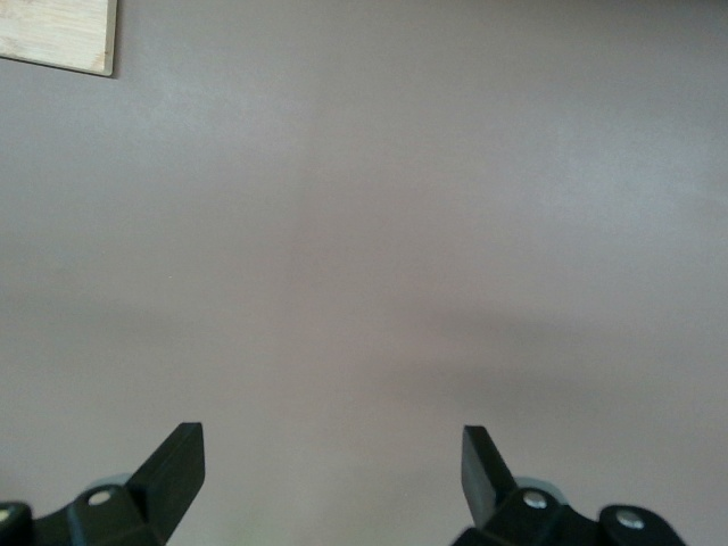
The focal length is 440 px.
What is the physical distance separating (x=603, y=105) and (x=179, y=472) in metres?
0.575

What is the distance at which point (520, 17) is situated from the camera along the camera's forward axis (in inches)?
19.48

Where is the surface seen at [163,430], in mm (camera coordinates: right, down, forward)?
(-271, 207, 582)

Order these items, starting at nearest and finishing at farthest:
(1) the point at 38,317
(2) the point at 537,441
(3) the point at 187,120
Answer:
(3) the point at 187,120
(1) the point at 38,317
(2) the point at 537,441

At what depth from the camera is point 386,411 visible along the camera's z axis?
1.923ft

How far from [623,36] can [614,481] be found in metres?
0.583

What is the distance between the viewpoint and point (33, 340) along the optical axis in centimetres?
55.1

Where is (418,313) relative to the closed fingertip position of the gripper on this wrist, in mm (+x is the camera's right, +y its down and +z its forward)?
(76, -11, 397)

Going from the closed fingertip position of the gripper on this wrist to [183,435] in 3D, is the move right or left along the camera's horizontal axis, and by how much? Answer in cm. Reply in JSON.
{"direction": "left", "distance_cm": 4.6}

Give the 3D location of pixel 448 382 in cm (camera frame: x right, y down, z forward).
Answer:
(10.8, 14.3, 58.1)

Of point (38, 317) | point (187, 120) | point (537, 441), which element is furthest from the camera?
point (537, 441)

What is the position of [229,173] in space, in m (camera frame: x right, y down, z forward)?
(-0.163, -0.120, 0.519)

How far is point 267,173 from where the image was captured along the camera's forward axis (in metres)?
0.520

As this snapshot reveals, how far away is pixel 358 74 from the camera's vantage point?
50.2 cm

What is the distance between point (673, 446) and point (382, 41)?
2.173ft

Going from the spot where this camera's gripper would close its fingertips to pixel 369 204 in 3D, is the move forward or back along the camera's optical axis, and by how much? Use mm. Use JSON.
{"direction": "forward", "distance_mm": 368}

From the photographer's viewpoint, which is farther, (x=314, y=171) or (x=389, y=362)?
(x=389, y=362)

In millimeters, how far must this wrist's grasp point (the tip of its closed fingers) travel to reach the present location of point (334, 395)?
428

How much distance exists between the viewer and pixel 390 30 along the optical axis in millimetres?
493

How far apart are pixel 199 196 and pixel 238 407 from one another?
276mm

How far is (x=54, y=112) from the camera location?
1.637 ft

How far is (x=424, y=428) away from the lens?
593 millimetres

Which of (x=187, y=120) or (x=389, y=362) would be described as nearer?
(x=187, y=120)

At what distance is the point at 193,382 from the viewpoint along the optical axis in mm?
570

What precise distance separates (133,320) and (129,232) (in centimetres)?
11.0

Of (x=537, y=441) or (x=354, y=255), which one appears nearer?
(x=354, y=255)

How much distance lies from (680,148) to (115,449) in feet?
2.688
